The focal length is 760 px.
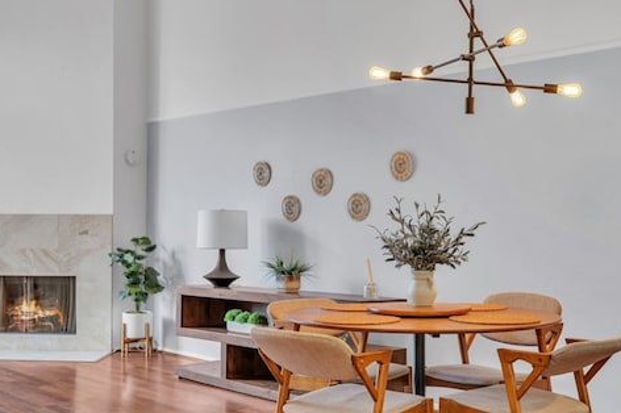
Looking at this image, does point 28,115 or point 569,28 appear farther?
point 28,115

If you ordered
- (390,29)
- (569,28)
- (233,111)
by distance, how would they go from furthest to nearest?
(233,111), (390,29), (569,28)

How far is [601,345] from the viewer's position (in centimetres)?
272

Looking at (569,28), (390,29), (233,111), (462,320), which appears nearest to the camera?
(462,320)

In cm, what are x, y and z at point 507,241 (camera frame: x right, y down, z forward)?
(116, 21, 453)

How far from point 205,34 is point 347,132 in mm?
1951

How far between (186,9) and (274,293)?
3010 mm

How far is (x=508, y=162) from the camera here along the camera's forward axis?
454 cm

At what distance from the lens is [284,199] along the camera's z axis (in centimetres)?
596

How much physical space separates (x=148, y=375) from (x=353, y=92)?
2.66m

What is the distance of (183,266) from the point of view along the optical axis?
22.5ft

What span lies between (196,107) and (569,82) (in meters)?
3.53

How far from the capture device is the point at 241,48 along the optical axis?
250 inches

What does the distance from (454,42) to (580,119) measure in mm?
1000

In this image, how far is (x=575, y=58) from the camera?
4274 mm

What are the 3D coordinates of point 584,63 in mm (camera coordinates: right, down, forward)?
(1513, -787, 4235)

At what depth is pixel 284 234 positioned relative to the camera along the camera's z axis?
5.95m

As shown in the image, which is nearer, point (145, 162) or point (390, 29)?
point (390, 29)

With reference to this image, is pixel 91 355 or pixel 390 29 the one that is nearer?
pixel 390 29

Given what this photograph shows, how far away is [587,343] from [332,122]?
10.6ft

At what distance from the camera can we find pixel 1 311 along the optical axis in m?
7.10

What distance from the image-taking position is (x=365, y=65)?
5408 millimetres

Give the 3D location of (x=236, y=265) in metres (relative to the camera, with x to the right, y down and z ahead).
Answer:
(-0.62, 0.49, 6.37)
